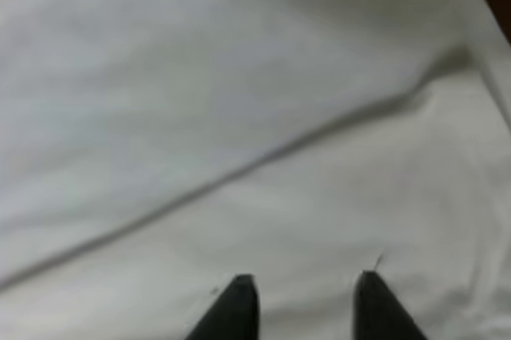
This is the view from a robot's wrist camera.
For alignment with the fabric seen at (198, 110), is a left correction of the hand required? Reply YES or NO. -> YES
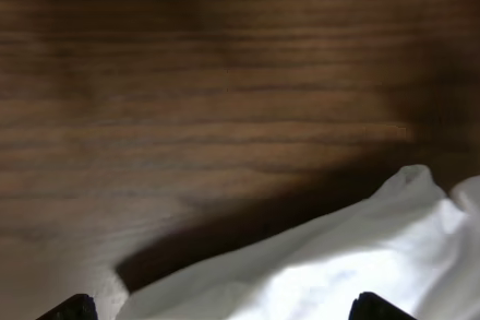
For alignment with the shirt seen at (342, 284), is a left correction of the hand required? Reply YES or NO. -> NO
